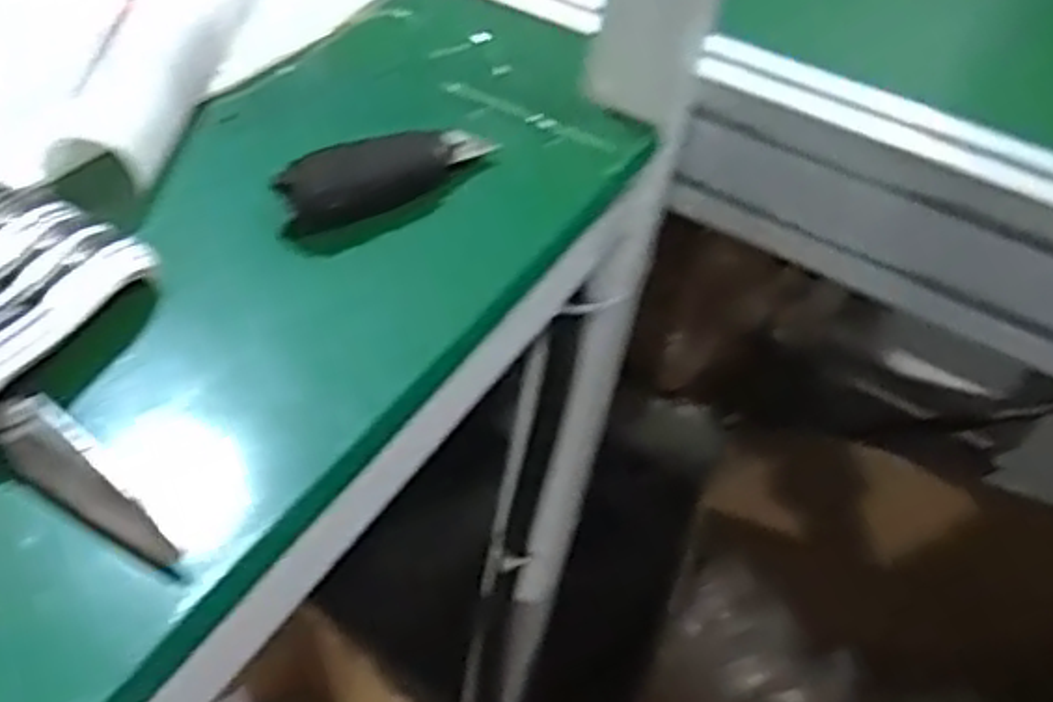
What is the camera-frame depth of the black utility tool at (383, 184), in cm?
42.2
